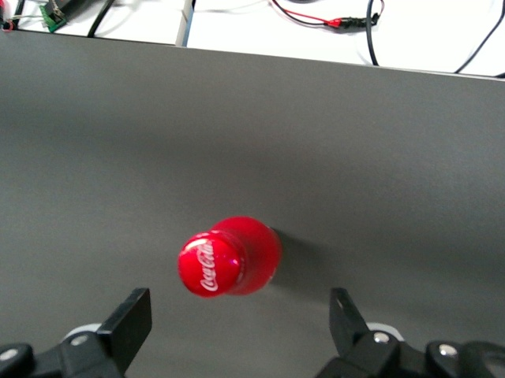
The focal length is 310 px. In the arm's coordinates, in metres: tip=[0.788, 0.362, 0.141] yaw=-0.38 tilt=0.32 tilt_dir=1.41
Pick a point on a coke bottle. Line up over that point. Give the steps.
Coke bottle: pixel (229, 257)
Spot straight below the gripper: (237, 293)
Offset right in the image ≈ 0.003 m
Offset up in the image ≈ 0.019 m
Image right, in the arm's axes = (cos(yaw), sin(yaw)) = (cos(-0.38), sin(-0.38)) = (0.929, -0.371)
Image up, in the arm's axes = (-sin(yaw), cos(yaw)) = (0.371, 0.929)
Move = offset right × image right + offset up × image up = 0.003 × (0.929, -0.371) + 0.019 × (0.371, 0.929) = (0.010, 0.017) m
Goal = tip + move = (0.788, 0.362) + (0.010, 0.017) = (0.798, 0.379) m
Distance to move = √(0.010² + 0.017²) = 0.01972 m
Lined up already (within 0.02 m)? 0.01972 < 0.02, so yes
